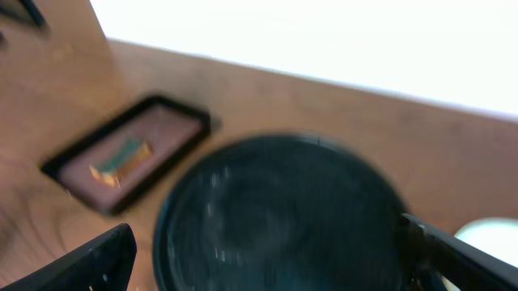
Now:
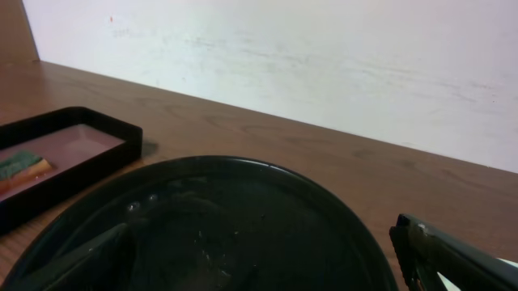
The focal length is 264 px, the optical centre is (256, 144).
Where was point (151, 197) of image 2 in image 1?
[226, 173]
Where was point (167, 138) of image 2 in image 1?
[229, 114]
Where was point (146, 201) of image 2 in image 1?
[223, 177]
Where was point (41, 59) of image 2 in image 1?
[106, 36]
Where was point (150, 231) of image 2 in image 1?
[231, 200]
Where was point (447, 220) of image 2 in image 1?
[481, 186]
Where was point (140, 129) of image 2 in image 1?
[208, 114]
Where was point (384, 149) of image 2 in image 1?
[431, 112]
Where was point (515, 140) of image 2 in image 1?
out of view
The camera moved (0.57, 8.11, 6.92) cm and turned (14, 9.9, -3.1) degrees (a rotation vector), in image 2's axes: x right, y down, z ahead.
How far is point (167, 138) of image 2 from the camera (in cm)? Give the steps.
Match in image 1: (229, 114)
Lens distortion: small
Corrected for the turn = (229, 114) rotated by (-14, -9.9, 3.1) degrees = (181, 176)
Parallax in y = 176 - 138 = 38 px
Pixels from centre = 176 - 144 = 32 px
Depth = (focal length × move down - pixels from centre × move ahead) / parallax = (264 × 8.11 - 32 × 6.92) / 38 = (2141.04 - 221.44) / 38 = 1919.6 / 38 = 50.5 cm
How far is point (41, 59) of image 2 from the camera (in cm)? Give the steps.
Match in image 1: (106, 36)
Lens distortion: small
Corrected for the turn = (106, 36) rotated by (-14, -9.9, 3.1) degrees = (58, 88)
Parallax in y = 88 - 59 = 29 px
Pixels from centre = 88 - 144 = -56 px
Depth = (focal length × move down - pixels from centre × move ahead) / parallax = (264 × 8.11 - (-56) × 6.92) / 29 = (2141.04 - (-387.52)) / 29 = 2528.56 / 29 = 87.2 cm
